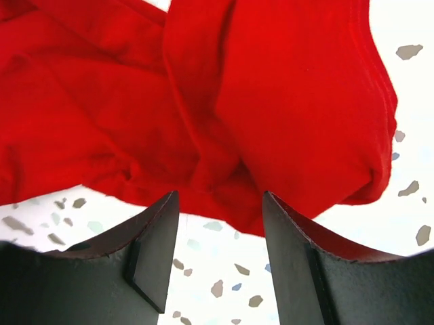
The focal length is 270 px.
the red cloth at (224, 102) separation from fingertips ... 0.084 meters.
